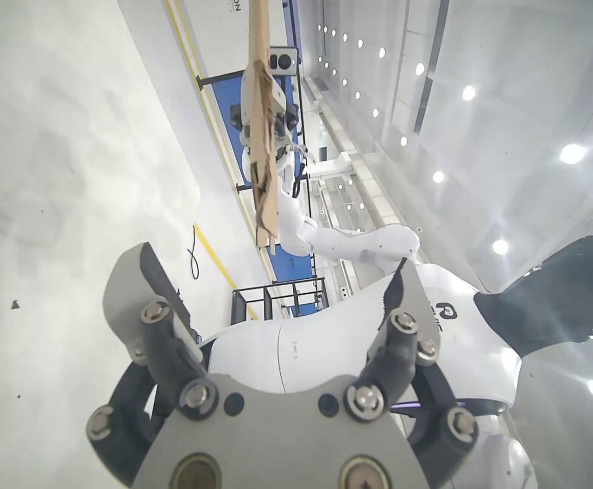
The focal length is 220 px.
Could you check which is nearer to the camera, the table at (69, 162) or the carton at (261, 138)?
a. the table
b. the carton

b

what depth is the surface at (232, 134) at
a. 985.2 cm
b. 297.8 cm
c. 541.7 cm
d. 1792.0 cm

b

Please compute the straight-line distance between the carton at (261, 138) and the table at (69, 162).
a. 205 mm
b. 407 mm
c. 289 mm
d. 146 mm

c

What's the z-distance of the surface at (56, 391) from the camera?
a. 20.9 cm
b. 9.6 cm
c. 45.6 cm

a

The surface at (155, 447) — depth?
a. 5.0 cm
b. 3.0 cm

a

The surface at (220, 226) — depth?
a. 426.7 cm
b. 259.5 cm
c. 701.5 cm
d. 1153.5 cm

b

